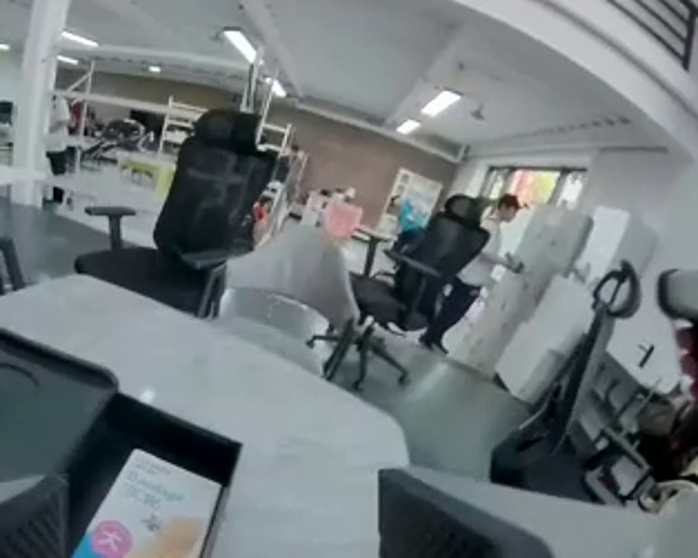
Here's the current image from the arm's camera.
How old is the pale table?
I can't tell the table's age from the photo.
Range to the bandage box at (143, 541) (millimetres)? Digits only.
173
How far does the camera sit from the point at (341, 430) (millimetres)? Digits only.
441
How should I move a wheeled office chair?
Hold it by the backrest and roll it slowly, keeping clear of the other furniture.
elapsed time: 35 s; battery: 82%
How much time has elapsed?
35 s
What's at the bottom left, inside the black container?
A white box with colourful printing
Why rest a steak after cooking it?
Resting lets the juices settle back into the meat, so fewer run out when it's cut.
